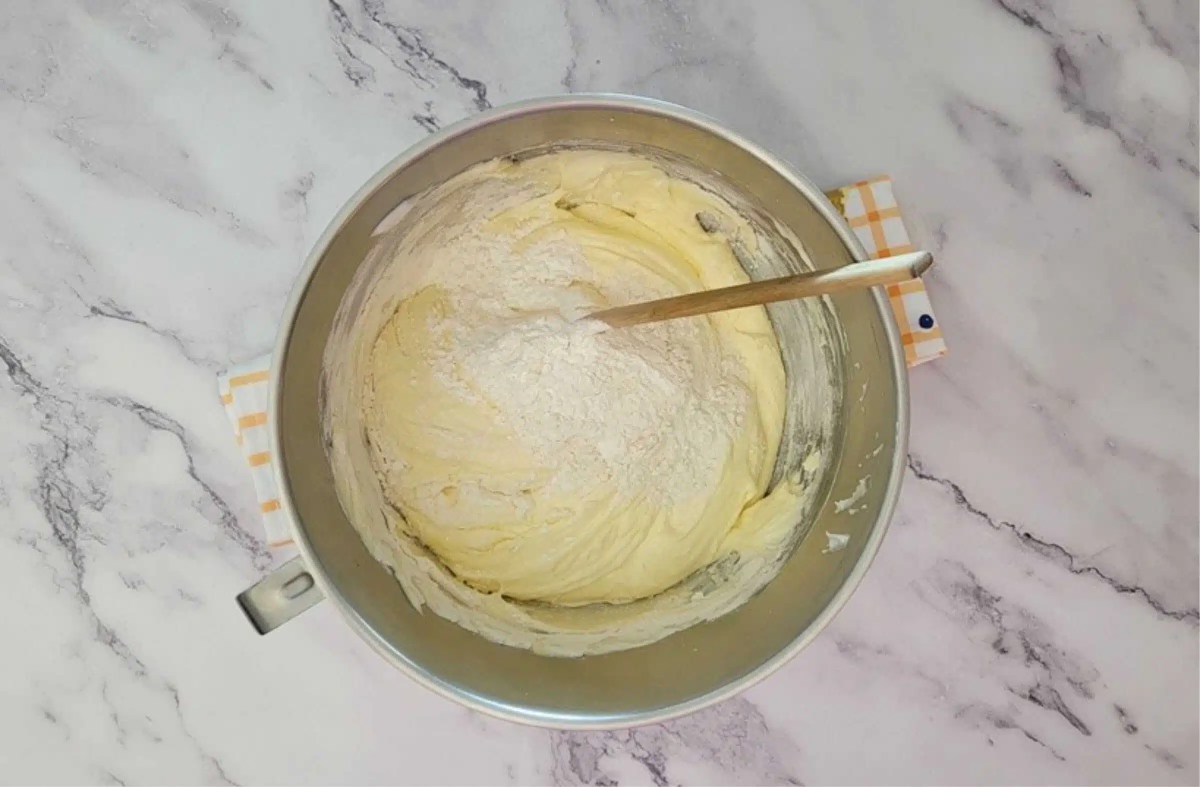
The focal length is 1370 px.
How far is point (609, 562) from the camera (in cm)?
57.0
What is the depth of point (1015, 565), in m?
0.640
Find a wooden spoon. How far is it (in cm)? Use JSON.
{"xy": [771, 291], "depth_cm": 46.7}
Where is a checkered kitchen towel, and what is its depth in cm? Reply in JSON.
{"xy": [853, 208], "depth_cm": 61.7}
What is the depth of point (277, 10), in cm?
62.1
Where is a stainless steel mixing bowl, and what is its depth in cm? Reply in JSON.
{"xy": [681, 653], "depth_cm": 54.3}
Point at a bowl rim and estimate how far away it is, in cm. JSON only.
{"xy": [551, 716], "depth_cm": 49.9}
